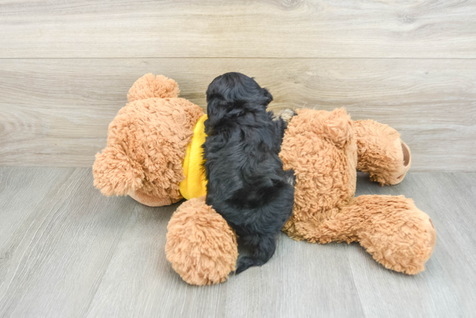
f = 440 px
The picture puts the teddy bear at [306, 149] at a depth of 603 millimetres.
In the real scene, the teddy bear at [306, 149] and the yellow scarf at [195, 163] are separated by 155 millimetres, point to point.
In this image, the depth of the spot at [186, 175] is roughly 631 millimetres.
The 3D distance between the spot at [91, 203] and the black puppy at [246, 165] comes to 309 millimetres.
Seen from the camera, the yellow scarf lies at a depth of 619 millimetres.
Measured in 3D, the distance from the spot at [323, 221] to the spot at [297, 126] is 138 millimetres.
